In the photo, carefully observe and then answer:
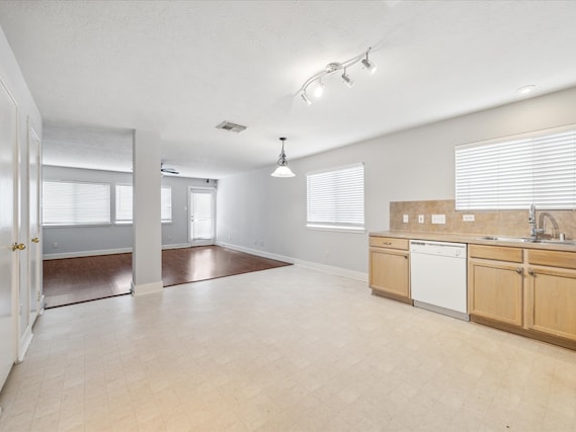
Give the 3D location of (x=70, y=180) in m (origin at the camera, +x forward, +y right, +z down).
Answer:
(7.32, -5.81, -0.95)

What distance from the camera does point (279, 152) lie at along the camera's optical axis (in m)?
5.48

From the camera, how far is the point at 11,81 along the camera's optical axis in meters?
2.12

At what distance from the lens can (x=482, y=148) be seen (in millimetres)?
3196

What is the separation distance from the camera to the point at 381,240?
3679 millimetres

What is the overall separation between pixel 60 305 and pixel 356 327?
3893mm

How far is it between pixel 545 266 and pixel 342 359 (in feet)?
6.70

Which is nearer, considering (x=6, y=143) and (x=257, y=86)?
(x=6, y=143)

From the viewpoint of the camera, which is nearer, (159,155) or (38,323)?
(38,323)

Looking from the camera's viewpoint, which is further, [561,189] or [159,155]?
[159,155]

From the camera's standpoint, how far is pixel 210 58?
2.19 meters

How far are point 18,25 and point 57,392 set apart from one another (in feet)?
8.27

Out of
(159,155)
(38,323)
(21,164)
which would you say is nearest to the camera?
(21,164)

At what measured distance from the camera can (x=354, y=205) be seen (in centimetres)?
481

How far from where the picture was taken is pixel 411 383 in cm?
187

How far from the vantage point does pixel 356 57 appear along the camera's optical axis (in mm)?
2116

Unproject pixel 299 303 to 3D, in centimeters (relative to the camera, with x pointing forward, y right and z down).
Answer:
(358, 16, 118)

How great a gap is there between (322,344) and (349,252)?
258 cm

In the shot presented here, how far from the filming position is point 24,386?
196 cm

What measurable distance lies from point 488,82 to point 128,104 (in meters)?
3.88

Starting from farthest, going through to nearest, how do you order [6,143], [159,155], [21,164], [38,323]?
[159,155] → [38,323] → [21,164] → [6,143]

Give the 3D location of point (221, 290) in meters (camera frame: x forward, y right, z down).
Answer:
(4.19, -1.04, 1.18)

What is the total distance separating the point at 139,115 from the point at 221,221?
20.2 feet
